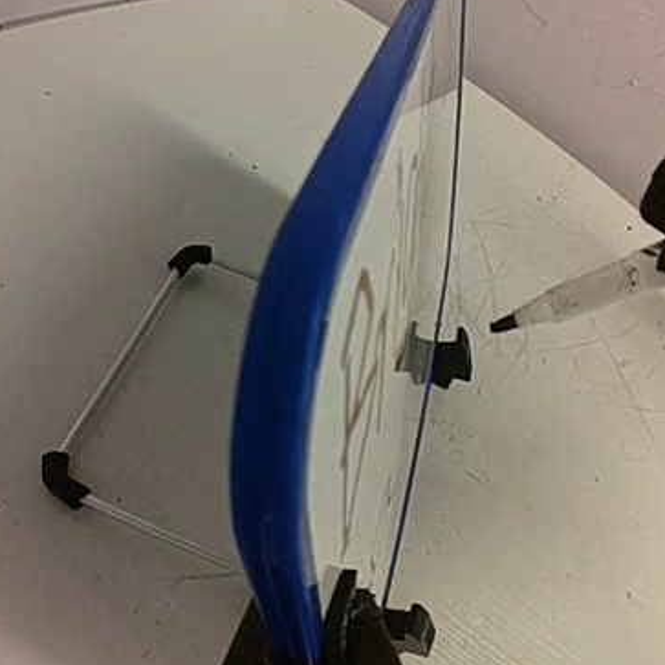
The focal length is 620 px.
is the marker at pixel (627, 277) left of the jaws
No
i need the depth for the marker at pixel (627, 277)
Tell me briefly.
Its depth is about 122 millimetres.
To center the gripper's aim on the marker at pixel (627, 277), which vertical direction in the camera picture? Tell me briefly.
I'd say up.
